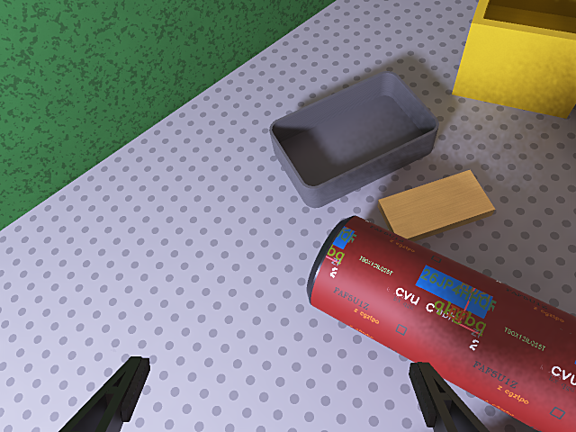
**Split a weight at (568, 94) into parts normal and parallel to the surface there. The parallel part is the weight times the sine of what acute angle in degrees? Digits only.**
90

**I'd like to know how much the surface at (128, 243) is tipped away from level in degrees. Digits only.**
0

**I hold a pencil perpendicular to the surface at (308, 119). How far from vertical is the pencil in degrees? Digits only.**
90

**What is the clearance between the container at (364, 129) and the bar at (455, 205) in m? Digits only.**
0.017

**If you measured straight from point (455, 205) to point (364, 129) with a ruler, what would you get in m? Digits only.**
0.083

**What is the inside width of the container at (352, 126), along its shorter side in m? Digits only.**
0.057

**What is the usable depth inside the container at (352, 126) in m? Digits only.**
0.021

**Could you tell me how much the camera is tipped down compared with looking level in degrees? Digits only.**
60

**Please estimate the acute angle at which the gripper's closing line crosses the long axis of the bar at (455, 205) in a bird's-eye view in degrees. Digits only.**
18

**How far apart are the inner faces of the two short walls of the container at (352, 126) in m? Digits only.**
0.092

